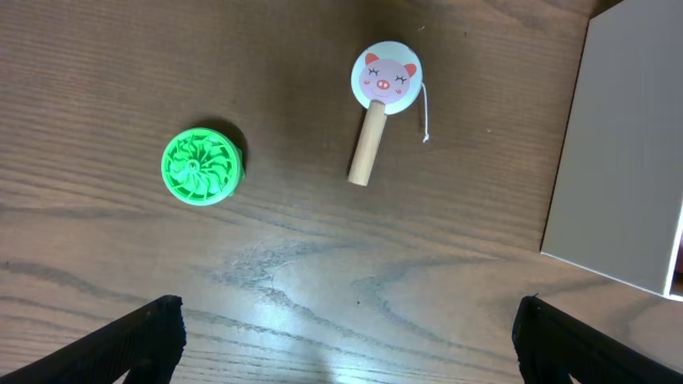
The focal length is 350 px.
how far is the wooden handle from the camera along each axis (x right, y up, z backward)? give three numbers in inches.
(0.9, 2.0, -9.4)
The camera defines the axes x right, y up, z backward. What's the position of the green toy relative to it in inches?
(-3.7, 0.5, -9.0)
Where is the white face disc located with respect to the camera? Answer as x, y, z in inches, with axes x right, y up, z backward.
(1.2, 3.4, -9.4)
